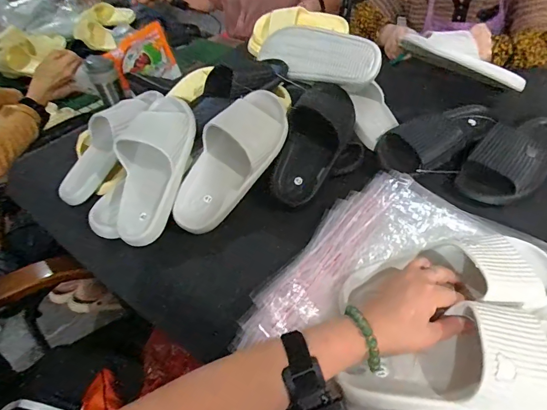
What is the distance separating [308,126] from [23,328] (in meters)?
1.447

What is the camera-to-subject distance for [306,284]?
46.4 cm

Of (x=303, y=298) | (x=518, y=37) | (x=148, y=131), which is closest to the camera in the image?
(x=303, y=298)

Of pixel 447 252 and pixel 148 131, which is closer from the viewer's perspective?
pixel 447 252

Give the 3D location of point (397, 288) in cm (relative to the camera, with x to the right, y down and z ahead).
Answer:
(13.4, 8.9, 39.2)

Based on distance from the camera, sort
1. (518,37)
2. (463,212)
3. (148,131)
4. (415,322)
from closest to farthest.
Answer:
(415,322)
(463,212)
(148,131)
(518,37)

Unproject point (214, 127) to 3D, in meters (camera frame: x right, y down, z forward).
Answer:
(-0.093, -0.125, 0.615)

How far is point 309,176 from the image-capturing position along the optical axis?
635mm

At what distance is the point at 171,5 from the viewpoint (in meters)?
1.612

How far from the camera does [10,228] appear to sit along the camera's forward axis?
1107 millimetres

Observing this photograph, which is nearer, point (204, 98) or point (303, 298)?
point (303, 298)

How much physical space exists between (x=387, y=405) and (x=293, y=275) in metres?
0.177

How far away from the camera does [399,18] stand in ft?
3.825

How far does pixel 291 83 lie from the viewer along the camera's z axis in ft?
2.387

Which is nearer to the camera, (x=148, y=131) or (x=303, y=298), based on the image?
(x=303, y=298)

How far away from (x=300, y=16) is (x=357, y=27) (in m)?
0.175

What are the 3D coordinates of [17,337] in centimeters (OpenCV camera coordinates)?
(-95.5, 49.8, 148.4)

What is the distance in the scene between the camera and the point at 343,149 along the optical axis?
0.655m

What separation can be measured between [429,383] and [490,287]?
4.73 inches

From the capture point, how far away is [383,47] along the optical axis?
986 millimetres

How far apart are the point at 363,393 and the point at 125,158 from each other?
1.677 feet

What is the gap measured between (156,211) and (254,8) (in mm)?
1223

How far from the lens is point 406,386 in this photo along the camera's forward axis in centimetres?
37.3
